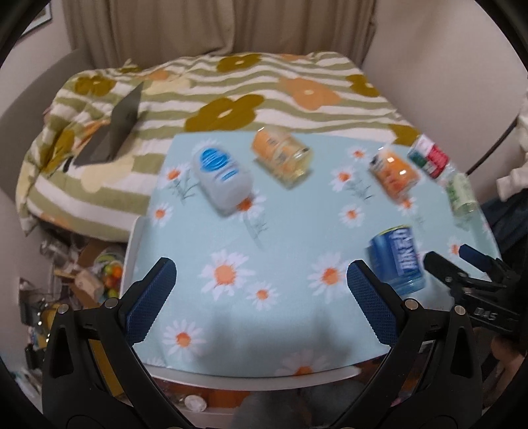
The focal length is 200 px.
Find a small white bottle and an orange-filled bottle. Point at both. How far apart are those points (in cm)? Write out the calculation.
Small white bottle: at (228, 183), depth: about 24.3 cm
Orange-filled bottle: at (288, 158), depth: about 27.4 cm
Difference in the image plane: about 8.6 cm
Depth difference = 27.4 - 24.3 = 3.1 cm
Total distance = sqrt(difference in the image plane^2 + depth difference^2) = sqrt(8.6^2 + 3.1^2) = 9.1 cm
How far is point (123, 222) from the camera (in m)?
0.56
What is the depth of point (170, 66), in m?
0.93
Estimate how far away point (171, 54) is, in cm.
104.4
